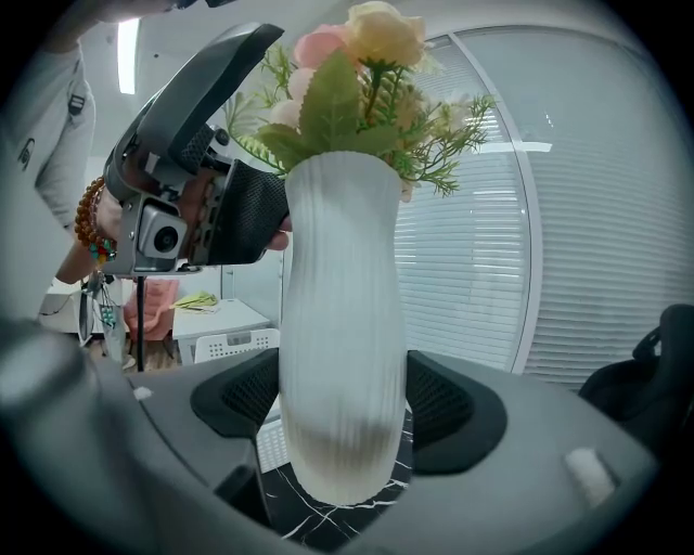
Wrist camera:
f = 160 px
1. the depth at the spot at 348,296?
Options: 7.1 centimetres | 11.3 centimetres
7.1 centimetres
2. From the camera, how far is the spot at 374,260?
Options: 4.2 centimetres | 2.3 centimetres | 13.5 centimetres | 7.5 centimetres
7.5 centimetres
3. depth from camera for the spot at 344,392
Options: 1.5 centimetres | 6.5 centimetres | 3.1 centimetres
6.5 centimetres
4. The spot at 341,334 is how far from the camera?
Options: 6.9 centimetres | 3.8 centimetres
6.9 centimetres
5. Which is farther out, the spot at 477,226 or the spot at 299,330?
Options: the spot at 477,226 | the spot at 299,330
the spot at 477,226
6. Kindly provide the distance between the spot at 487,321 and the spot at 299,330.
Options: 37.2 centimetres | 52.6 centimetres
52.6 centimetres
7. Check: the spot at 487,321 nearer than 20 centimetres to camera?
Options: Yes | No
No
